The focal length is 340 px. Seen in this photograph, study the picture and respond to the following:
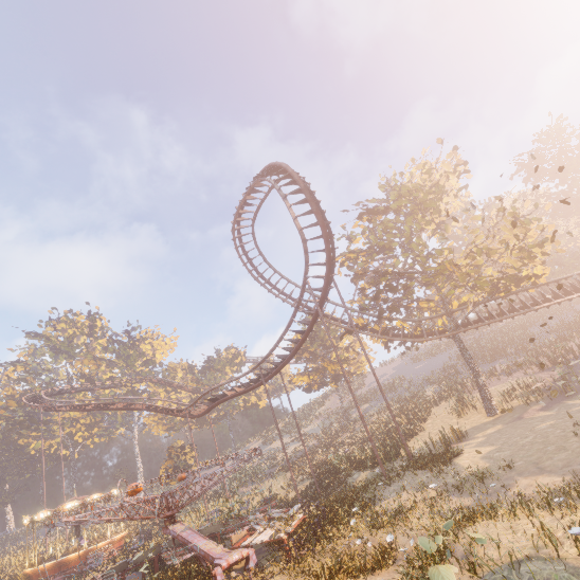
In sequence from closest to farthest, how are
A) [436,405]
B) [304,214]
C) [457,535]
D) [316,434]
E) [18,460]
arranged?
[457,535]
[304,214]
[436,405]
[316,434]
[18,460]

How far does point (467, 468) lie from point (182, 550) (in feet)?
36.7

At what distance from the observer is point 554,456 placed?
1230 cm

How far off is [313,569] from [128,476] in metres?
68.1

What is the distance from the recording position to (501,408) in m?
26.0

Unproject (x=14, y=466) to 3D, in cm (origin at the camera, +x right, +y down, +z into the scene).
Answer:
(-5138, 3292, 5850)

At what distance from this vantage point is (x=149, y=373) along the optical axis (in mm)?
67477

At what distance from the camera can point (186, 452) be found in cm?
4285

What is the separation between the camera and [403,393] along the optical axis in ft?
159

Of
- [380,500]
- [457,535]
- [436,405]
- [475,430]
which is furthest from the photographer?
[436,405]

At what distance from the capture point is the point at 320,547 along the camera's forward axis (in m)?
12.0

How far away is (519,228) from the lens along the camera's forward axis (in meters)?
23.1

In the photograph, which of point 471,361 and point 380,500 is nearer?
point 380,500

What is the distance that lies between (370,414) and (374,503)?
3367cm

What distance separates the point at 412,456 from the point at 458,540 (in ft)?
42.7

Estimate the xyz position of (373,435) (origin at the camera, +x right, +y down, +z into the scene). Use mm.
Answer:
(8230, 14722, 33815)

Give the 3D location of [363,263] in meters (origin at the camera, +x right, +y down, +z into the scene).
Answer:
(6.57, -2.32, 31.38)

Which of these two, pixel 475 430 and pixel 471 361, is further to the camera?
pixel 471 361

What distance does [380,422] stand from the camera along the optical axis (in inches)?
1461

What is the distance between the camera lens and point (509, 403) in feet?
80.5

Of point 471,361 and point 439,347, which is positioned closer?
point 471,361

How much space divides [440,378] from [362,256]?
25352mm

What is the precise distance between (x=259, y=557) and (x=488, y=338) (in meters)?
55.8
